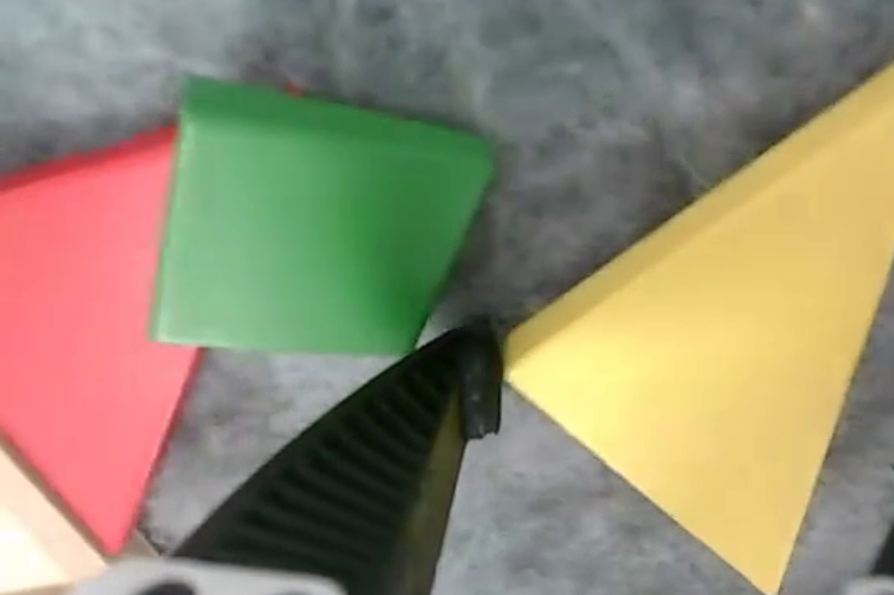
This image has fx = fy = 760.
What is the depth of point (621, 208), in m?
0.107
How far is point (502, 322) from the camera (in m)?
0.118
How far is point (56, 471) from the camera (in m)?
0.129
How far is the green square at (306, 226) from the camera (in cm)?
9.1
